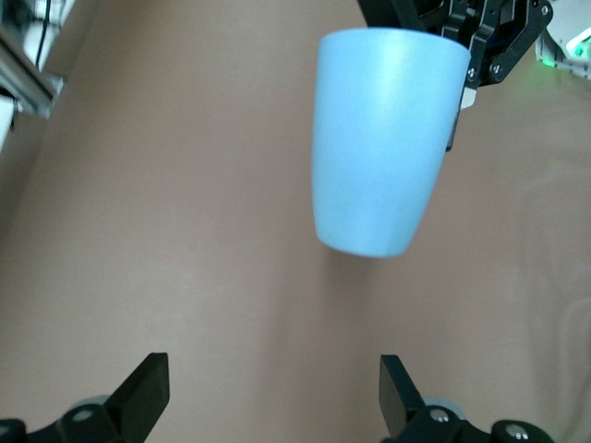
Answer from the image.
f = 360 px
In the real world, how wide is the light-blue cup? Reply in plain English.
Just about 2.7 in.

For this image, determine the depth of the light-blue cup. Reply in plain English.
I'd say 6.4 in.

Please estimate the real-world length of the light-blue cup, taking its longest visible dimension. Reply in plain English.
4.3 in or so.

